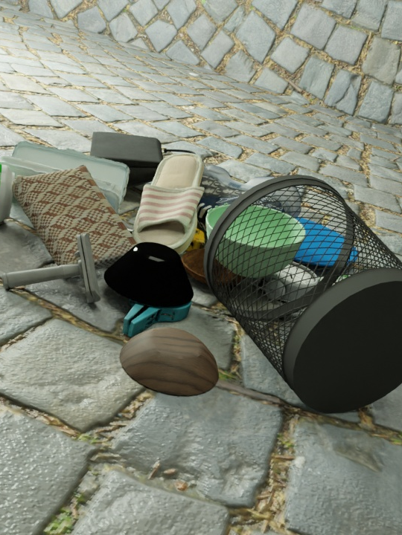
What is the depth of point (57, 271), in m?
0.850
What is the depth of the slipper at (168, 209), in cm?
112.4
